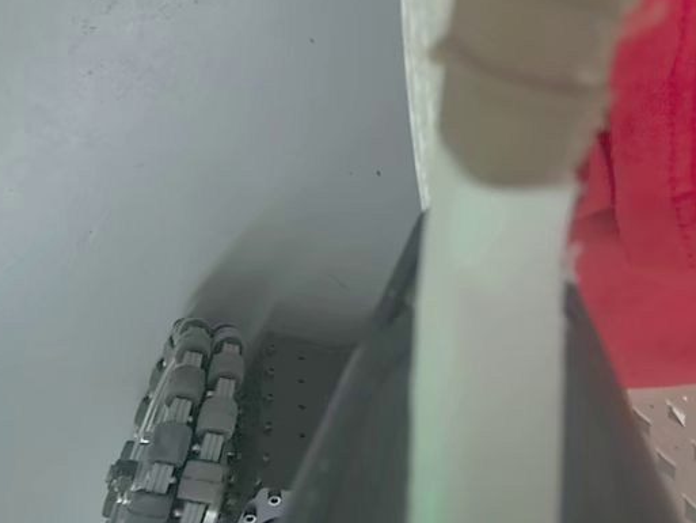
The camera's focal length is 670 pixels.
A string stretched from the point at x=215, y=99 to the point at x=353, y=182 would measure 4.1 inches.
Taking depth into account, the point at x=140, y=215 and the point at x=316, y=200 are 4.4 inches apart.
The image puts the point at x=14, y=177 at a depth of 17.7 inches.
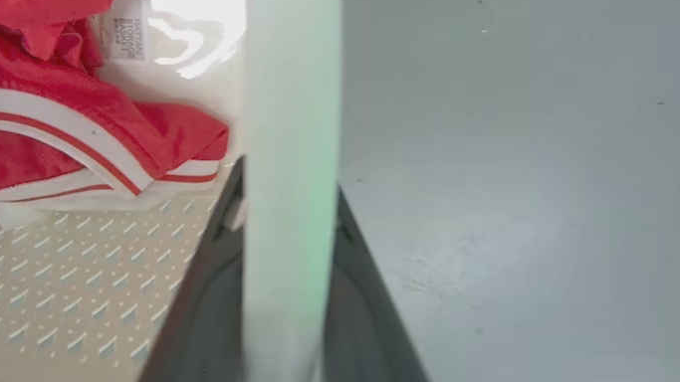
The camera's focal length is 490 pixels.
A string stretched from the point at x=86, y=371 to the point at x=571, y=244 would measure 8.9 inches.
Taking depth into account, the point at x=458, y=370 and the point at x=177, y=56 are 9.3 inches apart.
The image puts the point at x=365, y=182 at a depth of 10.2 inches.
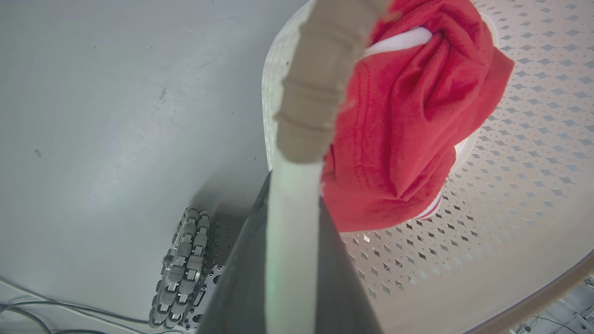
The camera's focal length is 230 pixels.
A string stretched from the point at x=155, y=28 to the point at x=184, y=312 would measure 16.9 inches.
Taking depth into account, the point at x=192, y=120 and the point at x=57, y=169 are 10.0 inches apart.
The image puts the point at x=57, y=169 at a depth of 14.9 inches.
